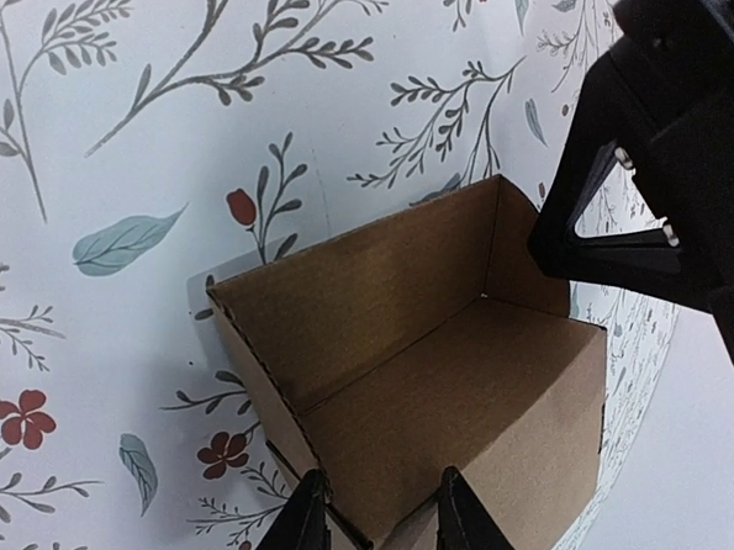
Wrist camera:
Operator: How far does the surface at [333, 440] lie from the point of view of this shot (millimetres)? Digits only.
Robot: 114
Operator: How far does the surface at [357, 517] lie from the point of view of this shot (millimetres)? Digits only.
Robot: 92
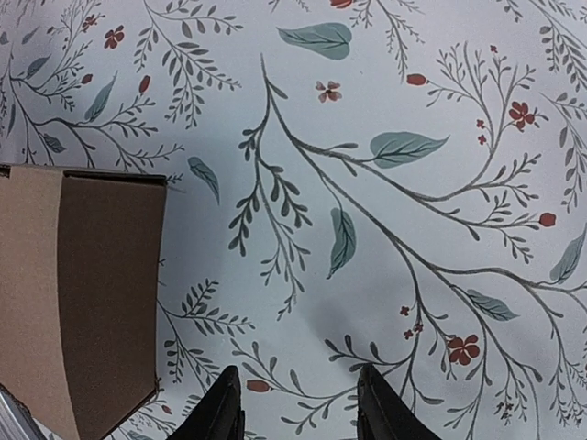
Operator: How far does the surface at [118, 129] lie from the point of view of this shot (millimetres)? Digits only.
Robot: 140
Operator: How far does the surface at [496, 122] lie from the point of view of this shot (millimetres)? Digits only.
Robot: 110
